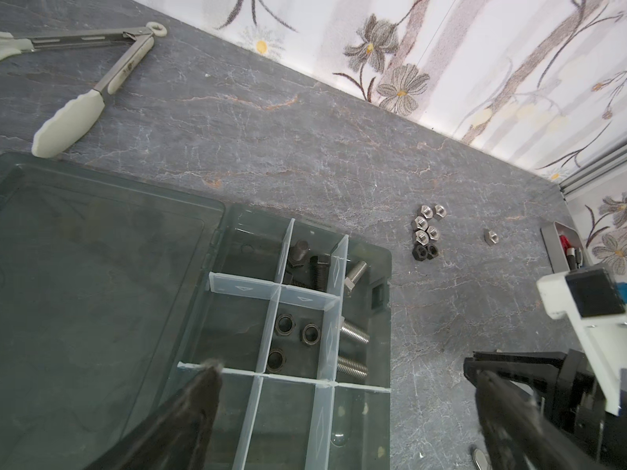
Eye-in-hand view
- If you nudge a selection box from the black nut seen at (418, 252) to the black screw seen at (321, 260) on this image using arrow keys, do you press right or left?
[A] right
[B] left
- [B]
- If the picture were rotated 270 degrees clockwise, would the black screw seen at (321, 260) appear below or above the black nut seen at (418, 252)?
[A] above
[B] below
- [B]
